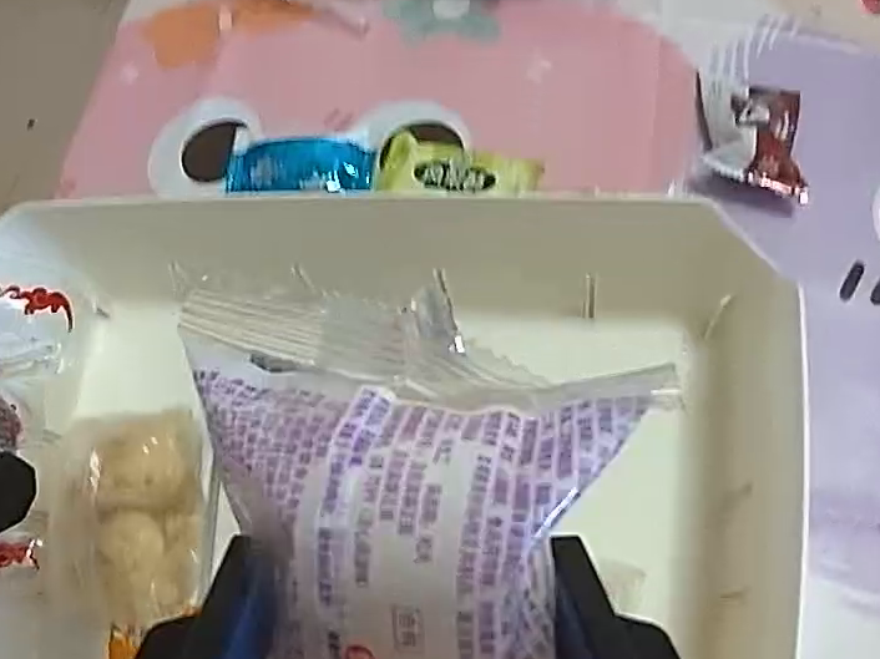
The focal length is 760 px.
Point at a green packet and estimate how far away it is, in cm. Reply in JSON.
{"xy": [411, 166], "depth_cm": 33.7}
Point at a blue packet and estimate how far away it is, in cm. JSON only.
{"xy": [293, 161], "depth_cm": 34.3}
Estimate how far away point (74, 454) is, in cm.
30.4
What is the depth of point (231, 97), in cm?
39.5
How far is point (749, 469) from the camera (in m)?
0.245
